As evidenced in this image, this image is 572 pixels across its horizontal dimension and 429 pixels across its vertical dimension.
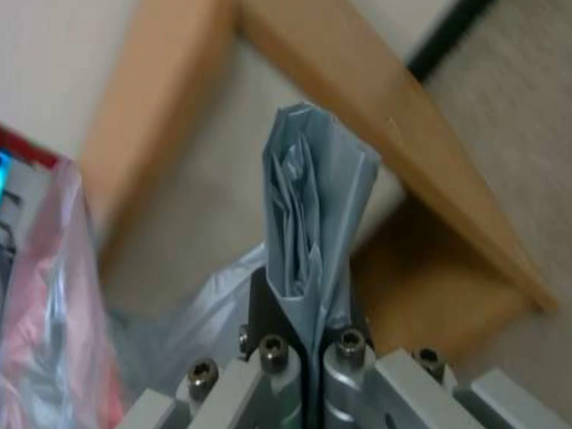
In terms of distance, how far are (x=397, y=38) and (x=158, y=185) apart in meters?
0.515

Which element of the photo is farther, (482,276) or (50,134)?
(50,134)

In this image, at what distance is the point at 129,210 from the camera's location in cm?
23.7

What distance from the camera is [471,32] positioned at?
614 millimetres

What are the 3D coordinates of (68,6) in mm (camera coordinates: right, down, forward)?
(-293, -211, 481)

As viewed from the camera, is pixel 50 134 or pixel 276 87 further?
pixel 50 134

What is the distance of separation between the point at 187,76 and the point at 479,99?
0.519 m

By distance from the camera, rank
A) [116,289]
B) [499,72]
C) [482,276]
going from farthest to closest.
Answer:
[499,72] > [482,276] > [116,289]

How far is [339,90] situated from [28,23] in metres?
0.478

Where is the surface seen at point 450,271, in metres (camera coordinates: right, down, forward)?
(0.202, 0.052, 0.459)

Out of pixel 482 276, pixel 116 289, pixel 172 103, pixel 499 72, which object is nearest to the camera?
pixel 172 103

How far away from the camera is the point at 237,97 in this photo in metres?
0.215

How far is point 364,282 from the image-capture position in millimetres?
557

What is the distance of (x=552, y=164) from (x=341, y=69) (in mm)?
356

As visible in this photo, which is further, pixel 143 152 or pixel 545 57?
pixel 545 57

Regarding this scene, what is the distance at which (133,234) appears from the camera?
9.91 inches

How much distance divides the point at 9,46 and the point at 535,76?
2.373ft

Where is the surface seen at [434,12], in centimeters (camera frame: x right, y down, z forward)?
(24.3, -24.9, 61.6)

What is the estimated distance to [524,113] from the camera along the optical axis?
511 millimetres

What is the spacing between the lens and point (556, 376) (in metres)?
0.403

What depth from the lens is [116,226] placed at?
0.244 metres

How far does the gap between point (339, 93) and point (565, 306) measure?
356mm

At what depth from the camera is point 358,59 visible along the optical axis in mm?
331
